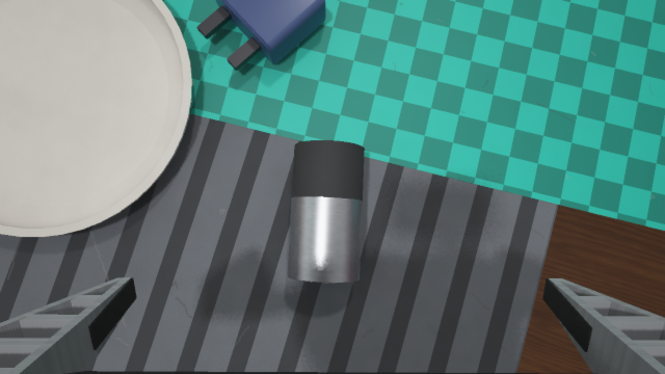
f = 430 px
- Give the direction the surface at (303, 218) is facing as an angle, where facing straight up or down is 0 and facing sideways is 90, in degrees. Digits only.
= 37
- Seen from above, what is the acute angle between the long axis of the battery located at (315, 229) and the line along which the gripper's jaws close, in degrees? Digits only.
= 87
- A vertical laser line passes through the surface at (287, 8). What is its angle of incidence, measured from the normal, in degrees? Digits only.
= 0
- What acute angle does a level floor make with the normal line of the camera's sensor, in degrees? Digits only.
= 84
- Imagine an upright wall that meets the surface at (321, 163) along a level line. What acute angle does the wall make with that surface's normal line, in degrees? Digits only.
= 11
